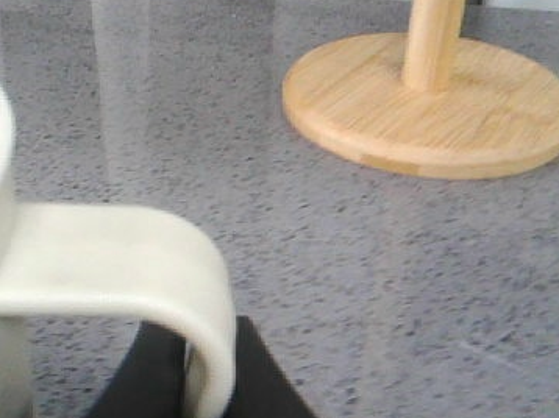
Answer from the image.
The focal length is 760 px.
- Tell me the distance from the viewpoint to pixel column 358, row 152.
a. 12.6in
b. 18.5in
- a
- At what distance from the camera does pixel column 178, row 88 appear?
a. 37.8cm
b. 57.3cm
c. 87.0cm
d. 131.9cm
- a
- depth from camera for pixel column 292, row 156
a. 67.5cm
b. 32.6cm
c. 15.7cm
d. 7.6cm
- b
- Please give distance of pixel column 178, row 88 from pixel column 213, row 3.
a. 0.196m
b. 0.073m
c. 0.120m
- c
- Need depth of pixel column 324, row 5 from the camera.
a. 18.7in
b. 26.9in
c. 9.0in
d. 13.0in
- a
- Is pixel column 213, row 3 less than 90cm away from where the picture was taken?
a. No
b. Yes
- b
